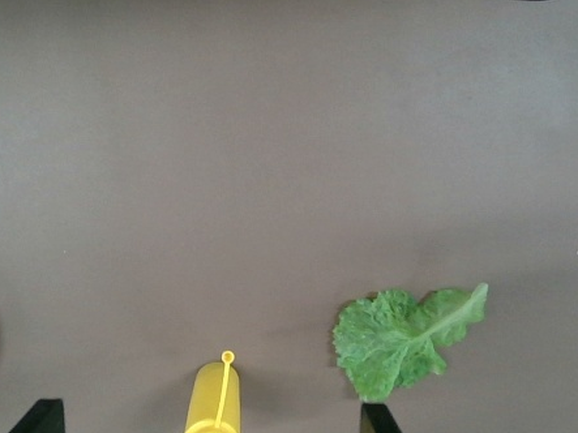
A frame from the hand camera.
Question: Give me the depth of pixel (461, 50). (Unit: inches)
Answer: 21.6

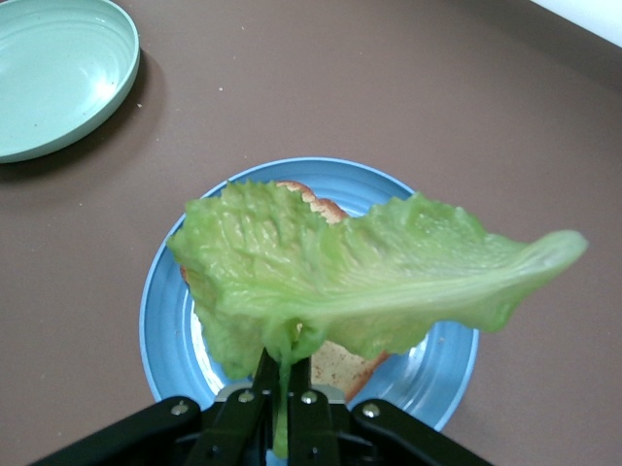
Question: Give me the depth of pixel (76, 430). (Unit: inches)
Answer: 8.7

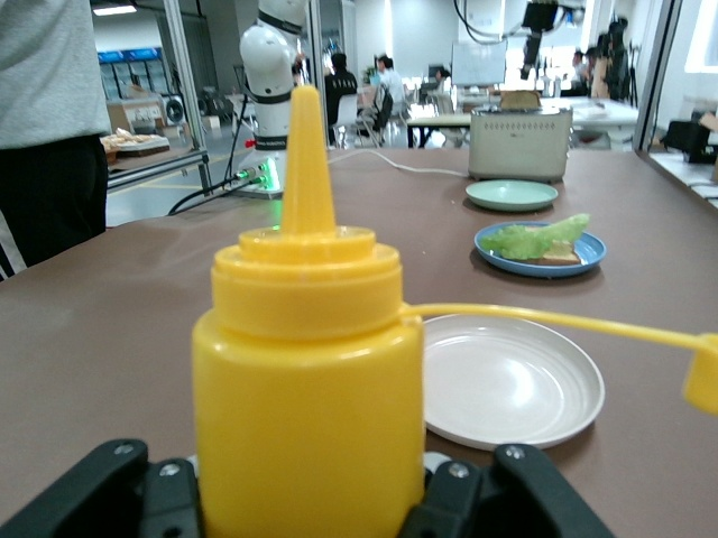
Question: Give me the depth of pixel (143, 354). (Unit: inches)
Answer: 19.9

